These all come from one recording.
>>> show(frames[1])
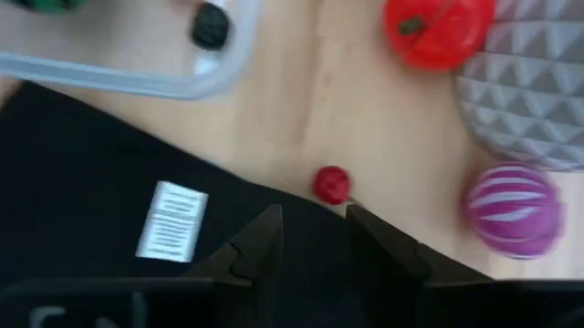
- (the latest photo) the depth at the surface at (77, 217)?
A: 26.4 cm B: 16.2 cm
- B
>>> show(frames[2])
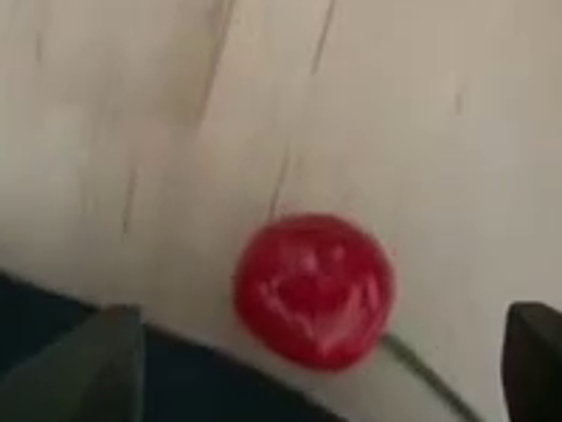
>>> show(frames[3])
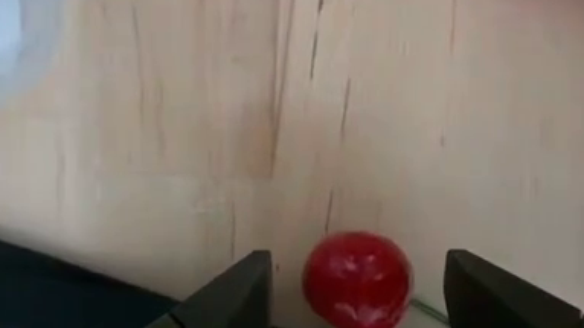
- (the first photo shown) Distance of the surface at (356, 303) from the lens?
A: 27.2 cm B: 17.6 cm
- B
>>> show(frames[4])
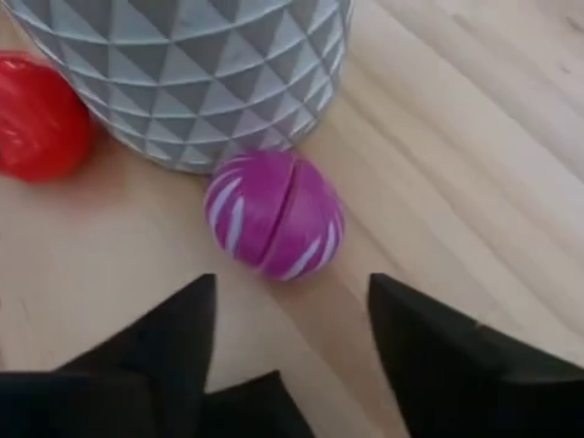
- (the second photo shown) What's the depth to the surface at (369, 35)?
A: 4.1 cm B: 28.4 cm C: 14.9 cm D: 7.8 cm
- C
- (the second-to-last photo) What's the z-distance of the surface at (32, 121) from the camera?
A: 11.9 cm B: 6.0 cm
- A
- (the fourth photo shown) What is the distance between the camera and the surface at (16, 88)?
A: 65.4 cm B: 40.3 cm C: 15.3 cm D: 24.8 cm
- C
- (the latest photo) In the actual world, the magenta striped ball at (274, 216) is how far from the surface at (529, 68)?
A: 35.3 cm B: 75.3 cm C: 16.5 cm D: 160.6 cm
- C
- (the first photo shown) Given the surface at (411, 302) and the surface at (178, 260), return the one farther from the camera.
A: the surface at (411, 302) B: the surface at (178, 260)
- B
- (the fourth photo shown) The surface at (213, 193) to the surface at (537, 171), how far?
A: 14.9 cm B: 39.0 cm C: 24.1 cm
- A
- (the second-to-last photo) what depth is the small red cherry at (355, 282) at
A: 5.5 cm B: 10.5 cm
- B
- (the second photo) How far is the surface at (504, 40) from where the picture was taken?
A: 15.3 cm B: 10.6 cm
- A
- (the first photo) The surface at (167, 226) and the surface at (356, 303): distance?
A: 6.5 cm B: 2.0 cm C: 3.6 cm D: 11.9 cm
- D
